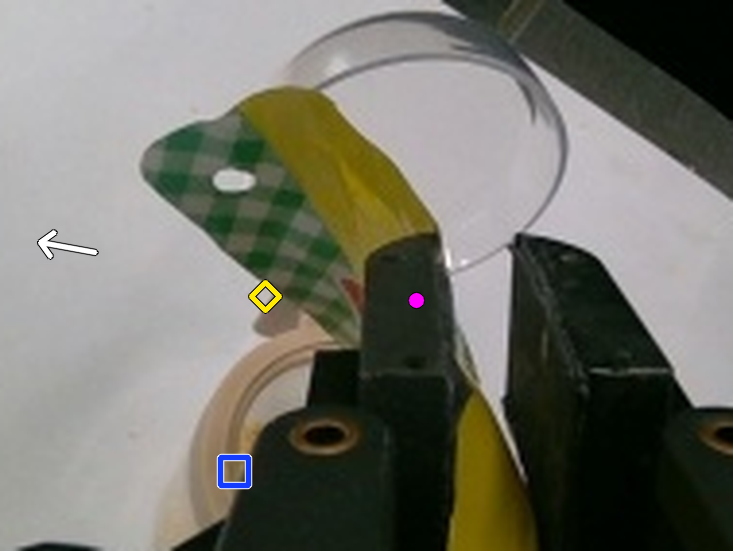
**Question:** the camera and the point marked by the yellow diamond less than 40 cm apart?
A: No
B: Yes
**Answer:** B: Yes

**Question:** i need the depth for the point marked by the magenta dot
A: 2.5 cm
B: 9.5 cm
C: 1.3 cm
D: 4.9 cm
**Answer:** B: 9.5 cm

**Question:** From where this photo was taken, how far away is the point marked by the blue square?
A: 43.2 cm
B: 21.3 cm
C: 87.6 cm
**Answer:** B: 21.3 cm

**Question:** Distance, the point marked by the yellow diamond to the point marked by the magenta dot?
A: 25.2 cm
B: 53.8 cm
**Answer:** A: 25.2 cm

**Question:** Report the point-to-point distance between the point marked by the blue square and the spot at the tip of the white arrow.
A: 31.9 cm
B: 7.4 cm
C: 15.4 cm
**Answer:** C: 15.4 cm

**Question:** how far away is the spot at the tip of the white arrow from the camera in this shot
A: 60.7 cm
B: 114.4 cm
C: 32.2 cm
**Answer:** C: 32.2 cm

